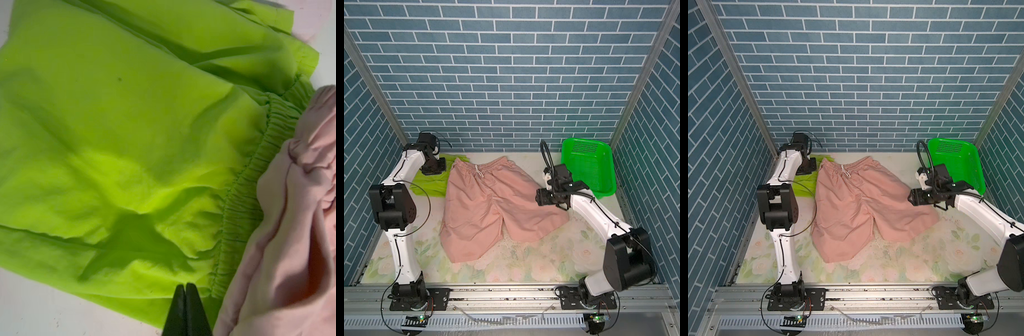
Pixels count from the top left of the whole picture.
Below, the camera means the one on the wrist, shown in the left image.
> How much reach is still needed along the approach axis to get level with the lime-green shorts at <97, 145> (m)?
Approximately 0.090 meters.
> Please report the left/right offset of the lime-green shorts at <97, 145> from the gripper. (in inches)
It comes to 2.8 inches to the left.
